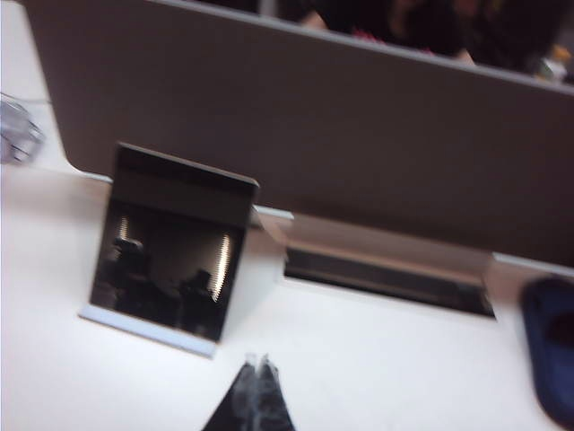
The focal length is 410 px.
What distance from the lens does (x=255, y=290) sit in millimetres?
653

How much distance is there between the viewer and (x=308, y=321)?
0.628 metres

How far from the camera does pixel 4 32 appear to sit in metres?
1.136

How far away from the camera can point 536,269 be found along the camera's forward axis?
800mm

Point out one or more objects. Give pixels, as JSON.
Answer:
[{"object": "mirror", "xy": [169, 242]}]

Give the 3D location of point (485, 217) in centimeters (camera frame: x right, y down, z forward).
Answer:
(32.7, 0.6, 69.2)

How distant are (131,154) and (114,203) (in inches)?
2.81

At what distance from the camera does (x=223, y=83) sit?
0.574m

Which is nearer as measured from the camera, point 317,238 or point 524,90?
point 524,90

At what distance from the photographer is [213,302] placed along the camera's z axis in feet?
1.869

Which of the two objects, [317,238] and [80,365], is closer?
[80,365]

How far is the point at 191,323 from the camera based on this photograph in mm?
571

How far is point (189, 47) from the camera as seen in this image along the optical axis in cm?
54.3

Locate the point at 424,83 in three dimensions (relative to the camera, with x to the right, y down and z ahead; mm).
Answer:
(173, -170, 536)

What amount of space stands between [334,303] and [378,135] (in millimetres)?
274

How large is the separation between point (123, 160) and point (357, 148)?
13.23 inches

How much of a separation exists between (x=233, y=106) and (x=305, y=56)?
132mm
